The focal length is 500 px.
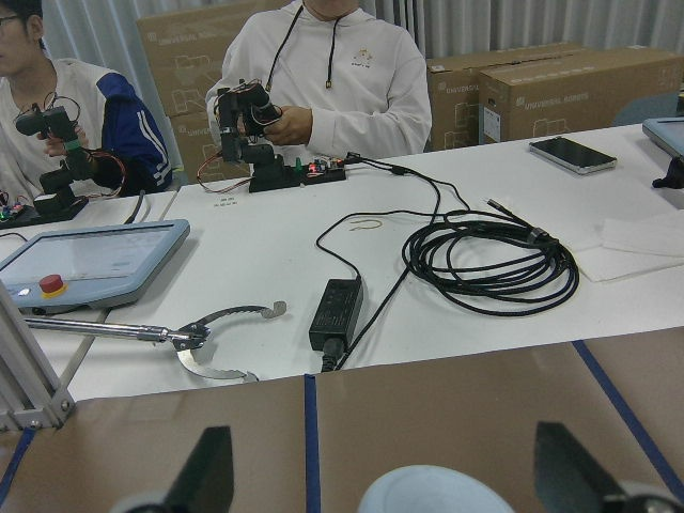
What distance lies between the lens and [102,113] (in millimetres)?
1237

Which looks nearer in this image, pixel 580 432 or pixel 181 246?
pixel 580 432

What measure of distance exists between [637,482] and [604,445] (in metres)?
0.031

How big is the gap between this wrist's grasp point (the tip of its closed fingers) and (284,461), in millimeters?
240

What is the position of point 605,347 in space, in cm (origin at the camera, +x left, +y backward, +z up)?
(-22.4, -42.5, -7.8)

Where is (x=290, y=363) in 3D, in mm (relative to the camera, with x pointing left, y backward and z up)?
(62, -568, -123)

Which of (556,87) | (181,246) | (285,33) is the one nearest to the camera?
(181,246)

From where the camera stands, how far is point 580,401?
1.260 feet

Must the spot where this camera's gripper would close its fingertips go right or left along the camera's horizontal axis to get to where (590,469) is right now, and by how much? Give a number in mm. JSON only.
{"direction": "right", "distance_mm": 46}

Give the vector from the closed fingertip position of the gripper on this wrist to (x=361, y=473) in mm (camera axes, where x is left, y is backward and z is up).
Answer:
(-1, -195, -98)

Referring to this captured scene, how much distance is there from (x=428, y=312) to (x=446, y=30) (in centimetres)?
277.6

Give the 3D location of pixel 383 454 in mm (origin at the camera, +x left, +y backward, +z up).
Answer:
(-29, -367, -146)

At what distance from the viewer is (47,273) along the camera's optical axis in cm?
75.7

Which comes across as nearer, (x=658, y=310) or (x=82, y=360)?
(x=658, y=310)

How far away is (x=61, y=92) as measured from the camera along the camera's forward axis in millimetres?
1218

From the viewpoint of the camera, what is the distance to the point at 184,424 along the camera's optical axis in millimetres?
413

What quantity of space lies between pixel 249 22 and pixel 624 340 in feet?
3.925

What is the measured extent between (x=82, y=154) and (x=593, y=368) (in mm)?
978

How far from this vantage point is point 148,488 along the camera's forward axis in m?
0.366

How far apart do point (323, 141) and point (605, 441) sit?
0.946m

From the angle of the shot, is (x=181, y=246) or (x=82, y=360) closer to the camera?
(x=82, y=360)

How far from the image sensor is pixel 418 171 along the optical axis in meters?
0.975

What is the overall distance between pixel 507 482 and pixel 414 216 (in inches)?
21.19

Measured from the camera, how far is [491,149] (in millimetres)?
1028

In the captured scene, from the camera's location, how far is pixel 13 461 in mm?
397

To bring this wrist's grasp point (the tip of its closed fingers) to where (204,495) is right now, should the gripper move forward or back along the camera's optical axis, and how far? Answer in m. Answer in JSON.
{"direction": "back", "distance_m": 0.043}

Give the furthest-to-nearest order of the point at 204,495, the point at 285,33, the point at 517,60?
the point at 517,60 → the point at 285,33 → the point at 204,495
